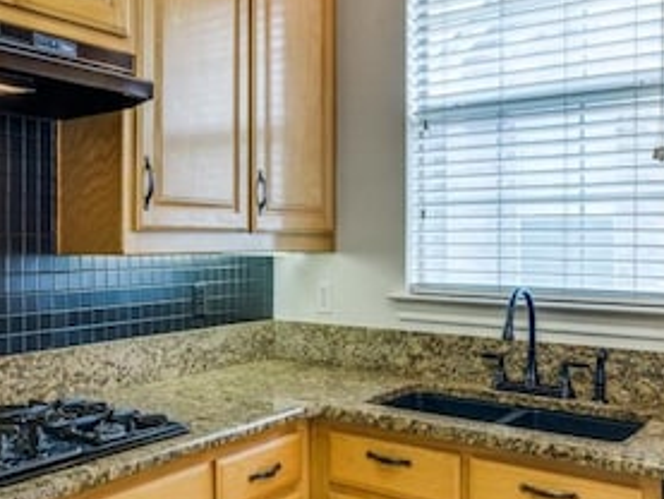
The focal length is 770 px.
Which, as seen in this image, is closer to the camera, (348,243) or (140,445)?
(140,445)

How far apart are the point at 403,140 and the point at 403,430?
3.57 feet

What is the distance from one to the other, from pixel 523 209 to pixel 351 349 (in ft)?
2.51

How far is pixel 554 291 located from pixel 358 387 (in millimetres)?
672

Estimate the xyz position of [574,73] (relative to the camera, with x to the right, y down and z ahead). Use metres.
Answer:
(0.72, -0.53, 2.39)

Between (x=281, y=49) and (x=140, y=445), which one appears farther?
(x=281, y=49)

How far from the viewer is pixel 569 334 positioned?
2.39 meters

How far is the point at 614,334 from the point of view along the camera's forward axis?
7.59 feet

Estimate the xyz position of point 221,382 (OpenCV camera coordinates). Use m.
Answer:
(-0.35, 0.42, 2.42)

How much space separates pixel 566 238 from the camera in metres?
2.42

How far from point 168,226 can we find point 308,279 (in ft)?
2.93

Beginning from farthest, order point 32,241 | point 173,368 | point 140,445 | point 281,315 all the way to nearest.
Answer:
point 281,315
point 173,368
point 32,241
point 140,445

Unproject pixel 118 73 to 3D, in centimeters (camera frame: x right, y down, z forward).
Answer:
(-51, -42, 177)

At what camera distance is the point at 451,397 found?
2421mm

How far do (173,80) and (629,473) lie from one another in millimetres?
1470

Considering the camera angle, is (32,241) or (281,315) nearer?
(32,241)

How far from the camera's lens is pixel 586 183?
2388 mm

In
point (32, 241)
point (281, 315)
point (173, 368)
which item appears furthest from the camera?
point (281, 315)

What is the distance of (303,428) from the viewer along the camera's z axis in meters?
2.15

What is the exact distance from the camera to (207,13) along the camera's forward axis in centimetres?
219

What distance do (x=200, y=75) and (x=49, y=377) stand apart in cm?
95

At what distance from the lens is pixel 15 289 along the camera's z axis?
6.64 ft

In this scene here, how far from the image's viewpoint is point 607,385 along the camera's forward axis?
2.30 metres
